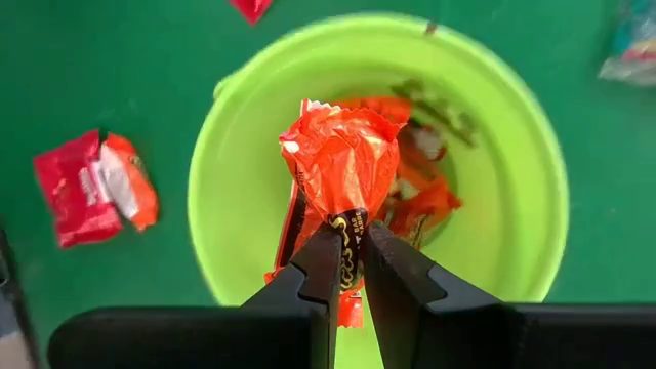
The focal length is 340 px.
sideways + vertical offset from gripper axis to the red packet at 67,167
Left by 0.240 meters, down by 0.034 meters
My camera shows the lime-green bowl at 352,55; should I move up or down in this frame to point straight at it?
Up
